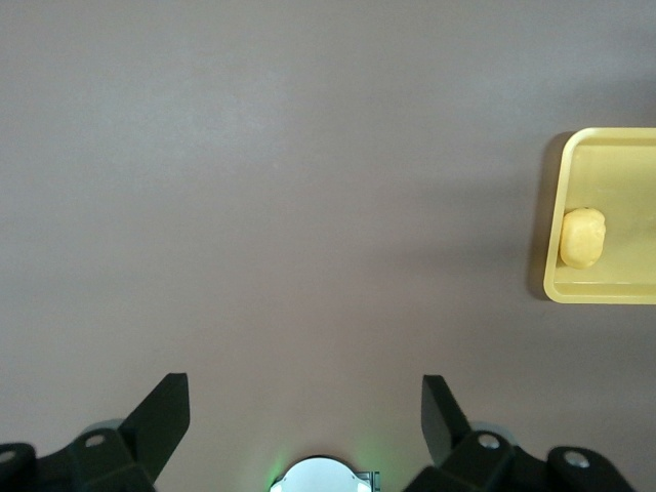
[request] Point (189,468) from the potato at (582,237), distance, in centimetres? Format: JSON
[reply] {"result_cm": 77.6}
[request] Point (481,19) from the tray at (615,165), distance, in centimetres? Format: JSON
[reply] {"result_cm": 29.2}
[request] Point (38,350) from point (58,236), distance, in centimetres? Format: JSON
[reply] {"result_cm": 21.4}
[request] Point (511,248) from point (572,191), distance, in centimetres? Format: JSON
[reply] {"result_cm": 12.2}
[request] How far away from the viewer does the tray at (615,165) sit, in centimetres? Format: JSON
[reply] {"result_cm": 58.6}
